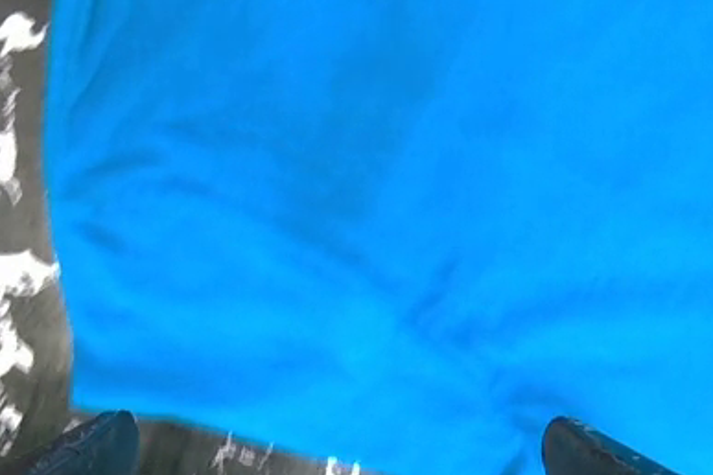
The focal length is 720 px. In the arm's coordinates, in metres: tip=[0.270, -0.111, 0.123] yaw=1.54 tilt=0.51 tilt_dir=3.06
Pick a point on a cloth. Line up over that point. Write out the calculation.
Cloth: pixel (422, 177)
Going straight down, the gripper lands at: (335, 291)
Gap right in the image ≈ 0.028 m
Gap up in the image ≈ 0.039 m
Image right, in the arm's axes = (cos(yaw), sin(yaw)) = (cos(1.54), sin(1.54)) = (0.031, 1.000)
Image up, in the arm's axes = (-sin(yaw), cos(yaw)) = (-1.000, 0.031)
Move = gap right × image right + gap up × image up = 0.028 × (0.031, 1.000) + 0.039 × (-1.000, 0.031) = (-0.038, 0.029) m
New position = tip + move = (0.270, -0.111) + (-0.038, 0.029) = (0.232, -0.082) m
Length of the move = √((-0.038)² + 0.029²) = 0.048 m
Lined up already (within 0.02 m)? 0.048 ≥ 0.02, so no
